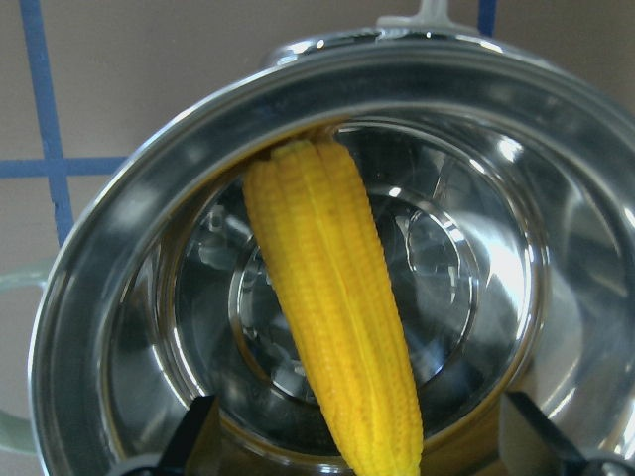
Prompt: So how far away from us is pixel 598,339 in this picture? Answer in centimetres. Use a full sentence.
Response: The depth of pixel 598,339 is 21 centimetres.

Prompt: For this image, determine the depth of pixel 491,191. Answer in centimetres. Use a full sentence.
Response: Relative to the camera, pixel 491,191 sits at a depth of 22 centimetres.

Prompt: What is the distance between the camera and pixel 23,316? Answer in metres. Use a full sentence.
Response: In this image, the depth of pixel 23,316 is roughly 0.27 metres.

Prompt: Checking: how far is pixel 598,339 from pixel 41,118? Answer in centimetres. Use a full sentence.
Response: Between pixel 598,339 and pixel 41,118, the distance is 30 centimetres.

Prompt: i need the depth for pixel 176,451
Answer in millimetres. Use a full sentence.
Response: Pixel 176,451 lies at roughly 113 millimetres from the camera.

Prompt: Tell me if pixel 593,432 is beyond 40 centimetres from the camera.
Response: No.

